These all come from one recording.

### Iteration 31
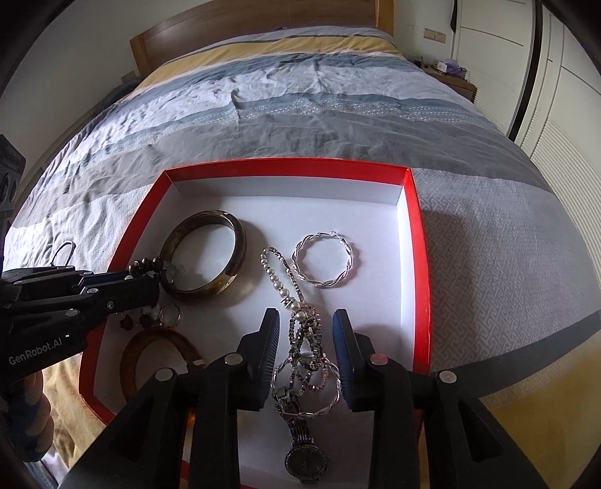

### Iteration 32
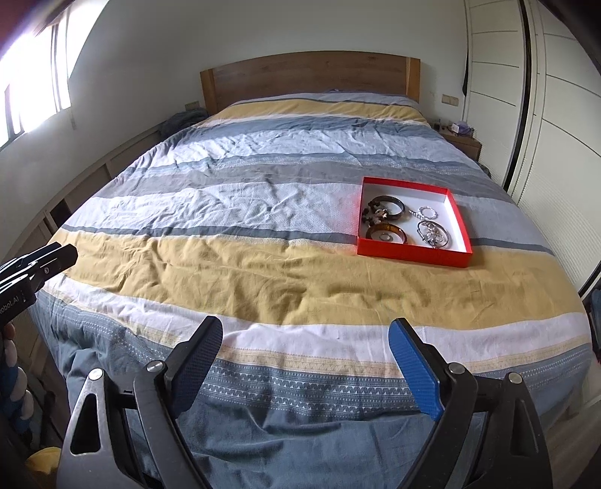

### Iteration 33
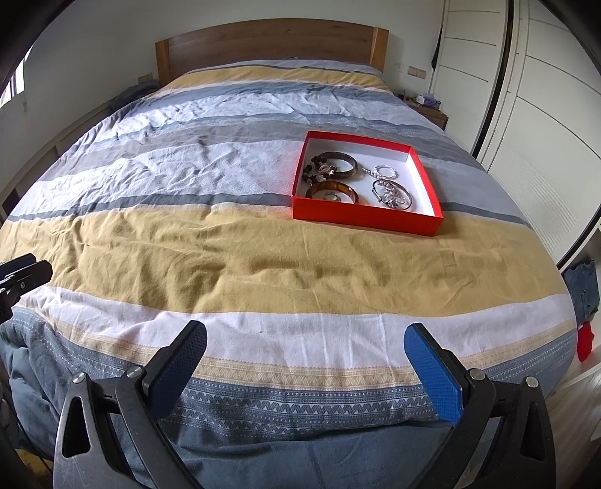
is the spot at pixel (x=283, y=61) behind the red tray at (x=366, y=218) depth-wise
Yes
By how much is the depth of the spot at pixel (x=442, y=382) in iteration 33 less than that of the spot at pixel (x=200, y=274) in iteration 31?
9 centimetres
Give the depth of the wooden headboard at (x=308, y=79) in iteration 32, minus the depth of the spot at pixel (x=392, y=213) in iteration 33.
119 centimetres
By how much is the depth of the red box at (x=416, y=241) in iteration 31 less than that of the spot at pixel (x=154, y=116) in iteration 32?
137 centimetres
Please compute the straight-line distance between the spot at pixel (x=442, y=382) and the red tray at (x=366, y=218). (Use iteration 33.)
Approximately 24 centimetres
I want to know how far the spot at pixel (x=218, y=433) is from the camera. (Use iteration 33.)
Approximately 14 centimetres
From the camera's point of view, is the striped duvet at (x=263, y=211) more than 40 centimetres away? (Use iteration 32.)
Yes
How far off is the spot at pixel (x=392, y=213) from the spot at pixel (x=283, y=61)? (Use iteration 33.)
Approximately 154 centimetres
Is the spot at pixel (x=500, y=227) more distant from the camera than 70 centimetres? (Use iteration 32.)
No
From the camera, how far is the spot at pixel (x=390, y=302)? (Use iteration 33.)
Approximately 22 centimetres
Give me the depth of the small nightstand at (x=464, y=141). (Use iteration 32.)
Approximately 132 centimetres
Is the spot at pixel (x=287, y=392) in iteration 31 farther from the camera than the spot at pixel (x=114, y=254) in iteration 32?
No
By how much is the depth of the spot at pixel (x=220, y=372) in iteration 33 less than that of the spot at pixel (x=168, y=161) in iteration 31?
9 centimetres
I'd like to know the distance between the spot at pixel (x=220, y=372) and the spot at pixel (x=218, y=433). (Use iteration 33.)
Approximately 6 centimetres
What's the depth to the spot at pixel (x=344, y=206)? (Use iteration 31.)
Approximately 17 centimetres
